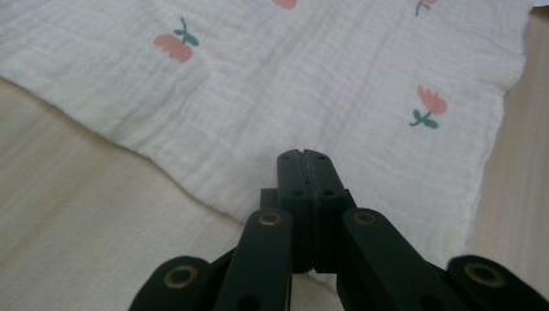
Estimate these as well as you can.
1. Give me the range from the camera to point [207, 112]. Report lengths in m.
0.127 m.
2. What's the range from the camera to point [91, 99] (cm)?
11.7 cm.
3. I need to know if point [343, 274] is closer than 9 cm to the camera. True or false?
True.
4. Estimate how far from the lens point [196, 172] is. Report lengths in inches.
4.5 in.
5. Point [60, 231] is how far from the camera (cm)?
9.6 cm.
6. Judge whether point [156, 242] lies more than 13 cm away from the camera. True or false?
False.
